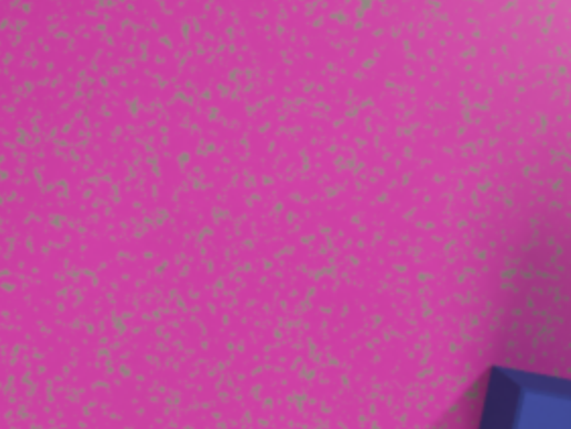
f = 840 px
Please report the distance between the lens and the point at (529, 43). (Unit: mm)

186 millimeters

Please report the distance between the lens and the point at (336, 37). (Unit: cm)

18.6 centimeters

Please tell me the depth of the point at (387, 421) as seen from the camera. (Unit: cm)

18.6 centimeters

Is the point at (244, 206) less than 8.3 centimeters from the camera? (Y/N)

N

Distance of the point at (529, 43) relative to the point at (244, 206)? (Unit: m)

0.072 meters

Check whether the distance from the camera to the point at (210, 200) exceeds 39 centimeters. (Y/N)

N

